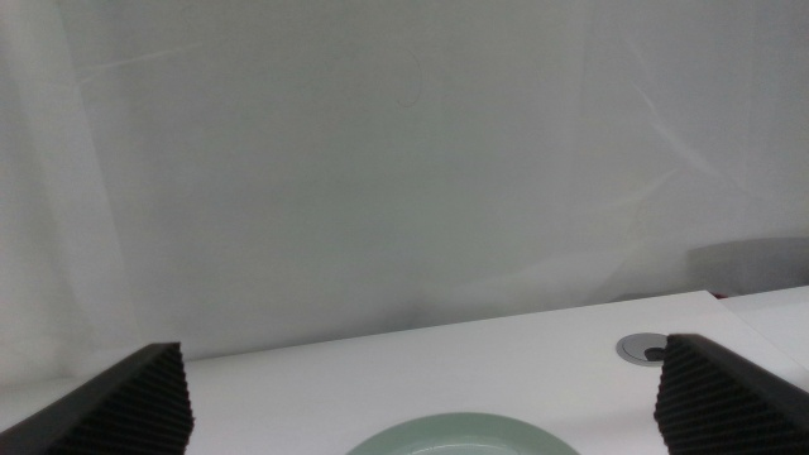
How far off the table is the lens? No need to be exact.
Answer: It's 28 cm up.
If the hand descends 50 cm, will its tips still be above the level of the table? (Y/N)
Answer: N.
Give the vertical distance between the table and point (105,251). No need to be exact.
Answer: It's 13 cm up.
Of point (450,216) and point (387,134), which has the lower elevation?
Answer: Point (450,216) is lower.
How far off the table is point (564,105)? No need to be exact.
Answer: It's 21 cm up.
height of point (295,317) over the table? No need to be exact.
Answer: Its height is 3 cm.
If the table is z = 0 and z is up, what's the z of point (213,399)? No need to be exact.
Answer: It's 0 cm up.
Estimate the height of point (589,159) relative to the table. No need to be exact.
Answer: It's 16 cm up.
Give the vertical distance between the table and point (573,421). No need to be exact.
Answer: It's 0 cm up.
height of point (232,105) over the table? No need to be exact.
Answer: It's 26 cm up.
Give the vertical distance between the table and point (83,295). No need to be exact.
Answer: Its height is 9 cm.
